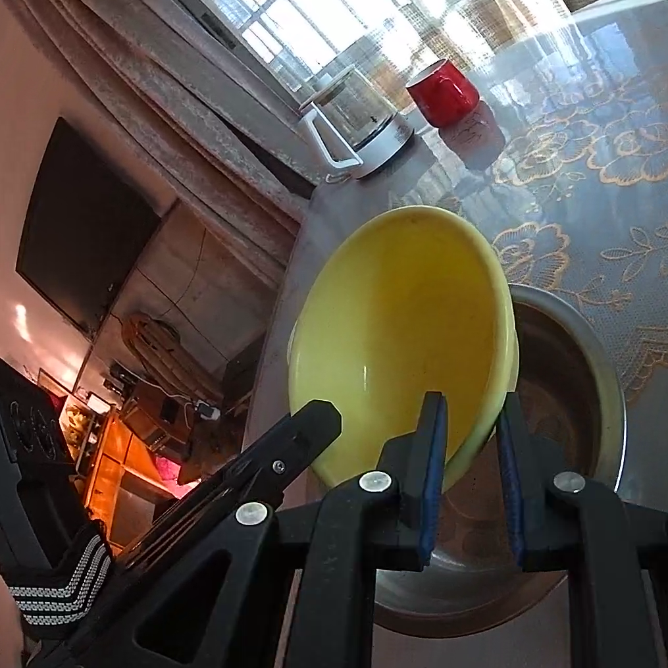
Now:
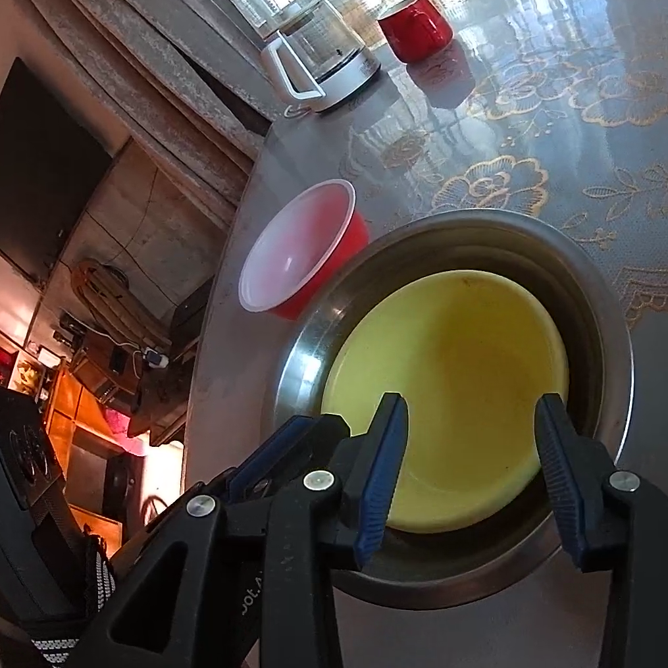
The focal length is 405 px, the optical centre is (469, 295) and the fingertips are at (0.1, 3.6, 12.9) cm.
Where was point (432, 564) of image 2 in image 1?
[442, 600]
